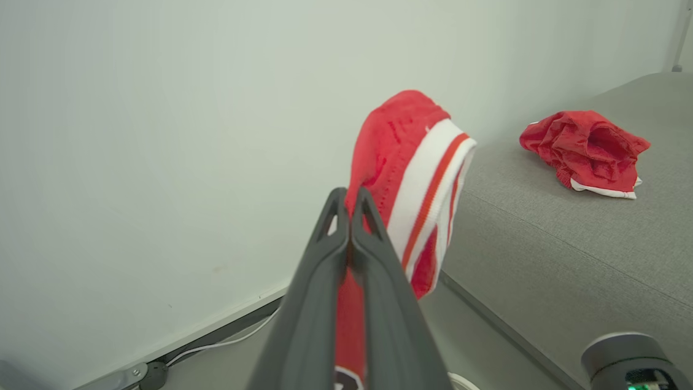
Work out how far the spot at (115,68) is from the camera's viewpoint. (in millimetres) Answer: 399 mm
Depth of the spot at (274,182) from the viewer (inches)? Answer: 24.0 in
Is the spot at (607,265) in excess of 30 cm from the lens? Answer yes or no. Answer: Yes
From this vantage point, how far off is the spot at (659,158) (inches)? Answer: 19.1 in
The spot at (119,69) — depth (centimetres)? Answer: 40.2 cm
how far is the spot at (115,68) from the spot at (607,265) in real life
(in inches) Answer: 28.4 in
